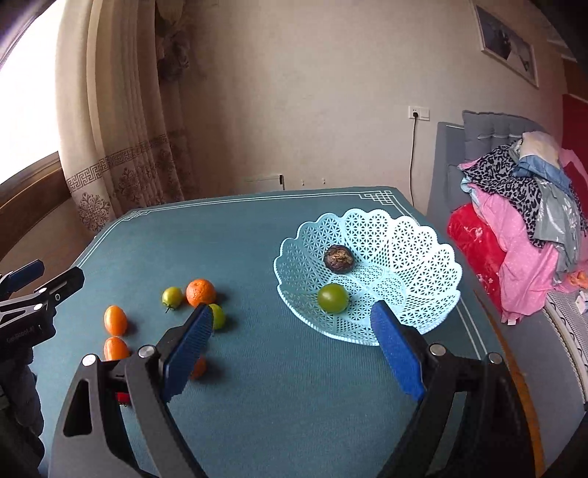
Q1. From this vantage point, how far off is the basket located at (404, 243)?
A1. about 11.7 inches

Q2. Compute the depth of pixel (290, 83) in camera coordinates.
A2. about 43.9 inches

Q3. I'd like the distance from the camera to pixel (484, 227).
A3. about 38.0 inches

Q4. The dark brown fruit located at (338, 258) and pixel (196, 74): distance?
A4. about 57.2 inches

Q5. Report the depth value at the dark brown fruit located at (338, 258).
A5. about 11.4 inches

Q6. how far apart the green tomato located at (333, 298) and the basket located at (404, 243)
A6. about 5.7 inches

Q7. Depth to the green tomato located at (333, 298), please.
A7. about 9.3 inches

